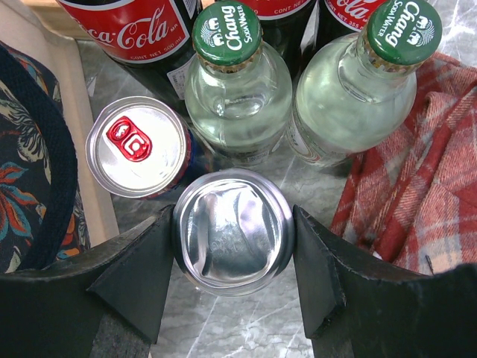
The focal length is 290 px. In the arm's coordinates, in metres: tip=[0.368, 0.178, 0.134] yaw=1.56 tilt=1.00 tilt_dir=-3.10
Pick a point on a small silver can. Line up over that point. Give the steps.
Small silver can: at (234, 227)
Going straight down, the gripper lands at: (233, 213)
Gap right in the picture: about 0.004 m
Gap up in the picture: about -0.006 m
Picture right, in the arm's axes = (cos(yaw), sin(yaw)) = (cos(1.56), sin(1.56)) = (0.011, 1.000)
Picture up, in the arm's axes = (-sin(yaw), cos(yaw)) = (-1.000, 0.011)
Move = gap right * picture right + gap up * picture up = 0.004 * (0.011, 1.000) + (-0.006) * (-1.000, 0.011) = (0.006, 0.004) m
Goal = tip + move = (0.368, 0.178) + (0.006, 0.004) = (0.374, 0.182) m
Length of the move = sqrt(0.006^2 + 0.004^2) = 0.007 m
Already lined up (within 0.02 m)? 0.007 < 0.02, so yes
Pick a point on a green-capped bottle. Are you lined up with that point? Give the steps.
Green-capped bottle: at (237, 82)
Going straight down, the gripper lands at: (233, 213)
Gap right in the picture: about 0.004 m
Gap up in the picture: about 0.058 m
Picture right, in the arm's axes = (cos(yaw), sin(yaw)) = (cos(1.56), sin(1.56)) = (0.011, 1.000)
Picture up, in the arm's axes = (-sin(yaw), cos(yaw)) = (-1.000, 0.011)
Move = gap right * picture right + gap up * picture up = 0.004 * (0.011, 1.000) + 0.058 * (-1.000, 0.011) = (-0.058, 0.005) m
Goal = tip + move = (0.368, 0.178) + (-0.058, 0.005) = (0.310, 0.183) m
Length of the move = sqrt((-0.058)^2 + 0.005^2) = 0.058 m
Lined up (within 0.02 m)? 0.058 >= 0.02, so no
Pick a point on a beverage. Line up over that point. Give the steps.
Beverage: at (143, 156)
Going straight down, the gripper lands at: (233, 213)
Gap right in the picture: about -0.043 m
Gap up in the picture: about 0.028 m
Picture right, in the arm's axes = (cos(yaw), sin(yaw)) = (cos(1.56), sin(1.56)) = (0.011, 1.000)
Picture up, in the arm's axes = (-sin(yaw), cos(yaw)) = (-1.000, 0.011)
Move = gap right * picture right + gap up * picture up = -0.043 * (0.011, 1.000) + 0.028 * (-1.000, 0.011) = (-0.028, -0.043) m
Goal = tip + move = (0.368, 0.178) + (-0.028, -0.043) = (0.340, 0.135) m
Length of the move = sqrt((-0.028)^2 + (-0.043)^2) = 0.051 m
Already lined up (within 0.02 m)? 0.051 >= 0.02, so no
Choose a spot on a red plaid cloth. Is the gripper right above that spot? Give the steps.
Red plaid cloth: at (408, 205)
Going straight down, the gripper lands at: (233, 213)
Gap right in the picture: about 0.124 m
Gap up in the picture: about 0.007 m
Picture right, in the arm's axes = (cos(yaw), sin(yaw)) = (cos(1.56), sin(1.56)) = (0.011, 1.000)
Picture up, in the arm's axes = (-sin(yaw), cos(yaw)) = (-1.000, 0.011)
Move = gap right * picture right + gap up * picture up = 0.124 * (0.011, 1.000) + 0.007 * (-1.000, 0.011) = (-0.006, 0.124) m
Goal = tip + move = (0.368, 0.178) + (-0.006, 0.124) = (0.362, 0.302) m
Length of the move = sqrt((-0.006)^2 + 0.124^2) = 0.124 m
Lined up (within 0.02 m)? 0.124 >= 0.02, so no
